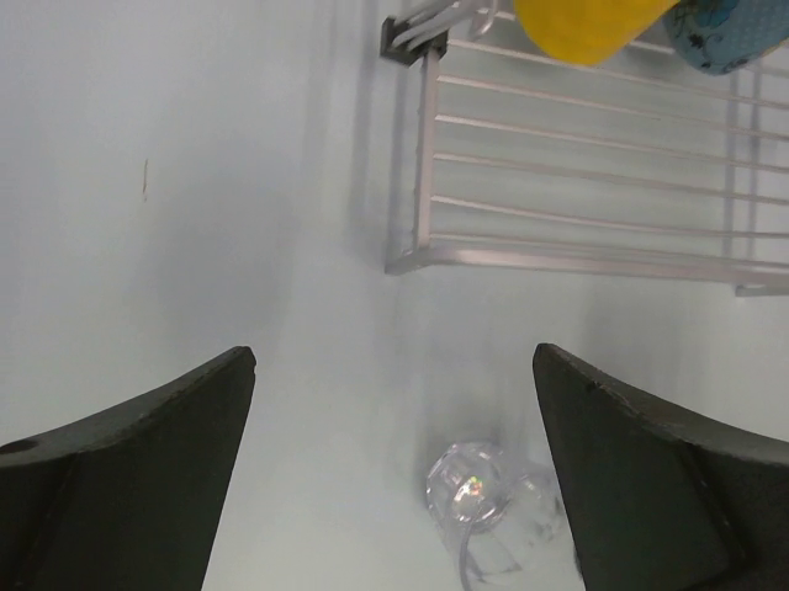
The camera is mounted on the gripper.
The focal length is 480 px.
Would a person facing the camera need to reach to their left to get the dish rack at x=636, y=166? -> yes
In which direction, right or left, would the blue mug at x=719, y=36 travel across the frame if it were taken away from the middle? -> right
